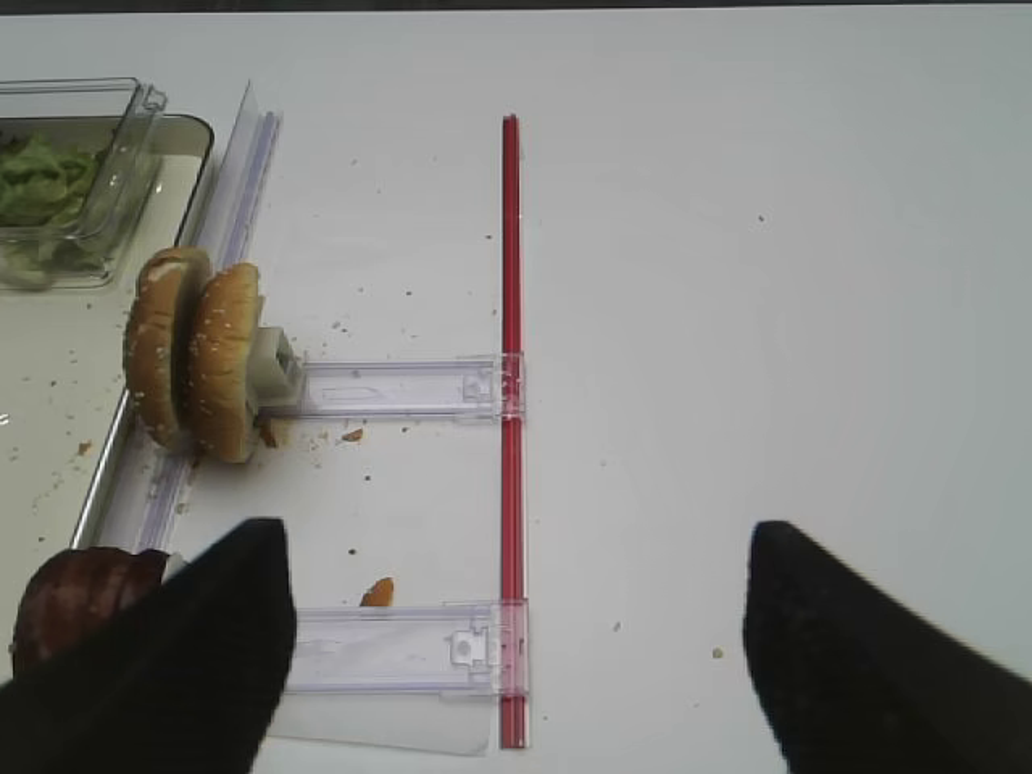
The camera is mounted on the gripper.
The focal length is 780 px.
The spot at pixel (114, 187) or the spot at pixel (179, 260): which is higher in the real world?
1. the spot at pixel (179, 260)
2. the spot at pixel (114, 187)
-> 1.
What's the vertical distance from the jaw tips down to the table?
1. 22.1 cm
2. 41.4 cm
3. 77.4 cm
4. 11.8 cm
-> 1.
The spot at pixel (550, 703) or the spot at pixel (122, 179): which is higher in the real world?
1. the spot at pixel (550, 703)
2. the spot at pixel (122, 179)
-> 2.
